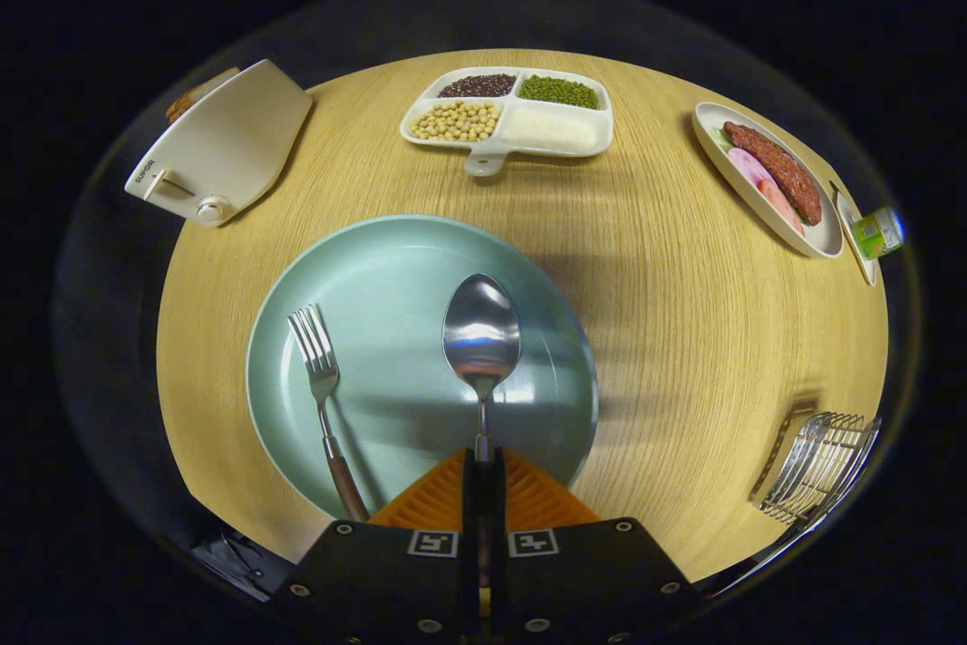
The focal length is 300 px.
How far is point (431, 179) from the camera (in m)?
0.186
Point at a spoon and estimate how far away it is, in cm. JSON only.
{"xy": [479, 328], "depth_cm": 14.9}
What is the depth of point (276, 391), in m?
0.159
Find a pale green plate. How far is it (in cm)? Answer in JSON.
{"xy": [379, 274], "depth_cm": 16.9}
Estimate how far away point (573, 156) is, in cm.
16.0
